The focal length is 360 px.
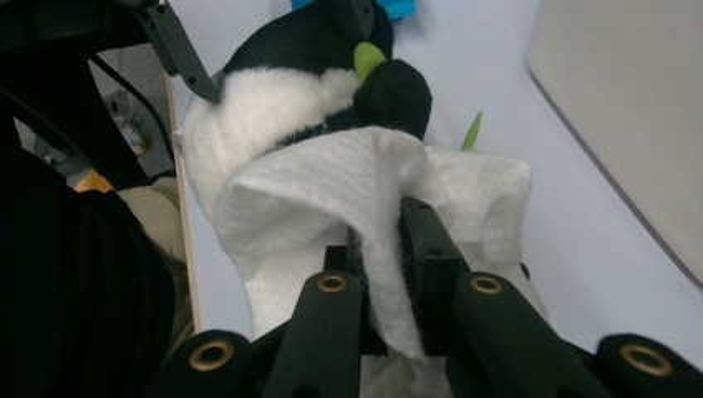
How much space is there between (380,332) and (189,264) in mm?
239

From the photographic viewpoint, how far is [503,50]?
328 millimetres

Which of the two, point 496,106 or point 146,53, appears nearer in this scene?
point 496,106

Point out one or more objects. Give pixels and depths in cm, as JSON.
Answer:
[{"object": "white wet wipe", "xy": [332, 199], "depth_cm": 8.2}]

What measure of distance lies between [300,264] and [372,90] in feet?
0.27

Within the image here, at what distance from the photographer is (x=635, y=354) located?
54 millimetres

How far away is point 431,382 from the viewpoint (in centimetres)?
8.1

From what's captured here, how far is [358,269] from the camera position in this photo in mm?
82

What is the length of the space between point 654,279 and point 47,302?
1.426 feet

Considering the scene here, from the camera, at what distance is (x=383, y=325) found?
0.08 meters

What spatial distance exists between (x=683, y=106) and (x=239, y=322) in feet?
0.93

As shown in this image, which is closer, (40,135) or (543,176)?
(543,176)

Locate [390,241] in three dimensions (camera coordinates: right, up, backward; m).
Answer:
(0.009, -0.010, -0.084)

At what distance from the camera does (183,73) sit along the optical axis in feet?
0.47

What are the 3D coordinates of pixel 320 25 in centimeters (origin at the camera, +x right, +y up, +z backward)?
(-1.4, 7.9, -16.3)

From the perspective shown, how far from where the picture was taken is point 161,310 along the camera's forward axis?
35.2cm

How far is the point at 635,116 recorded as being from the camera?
20.9 cm
